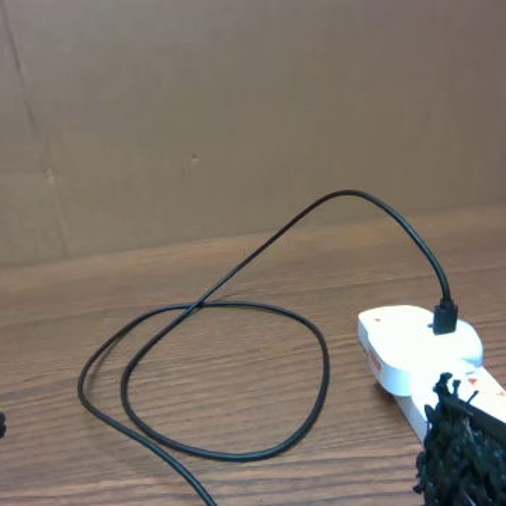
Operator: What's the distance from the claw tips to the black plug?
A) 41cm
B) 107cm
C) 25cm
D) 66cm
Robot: C)
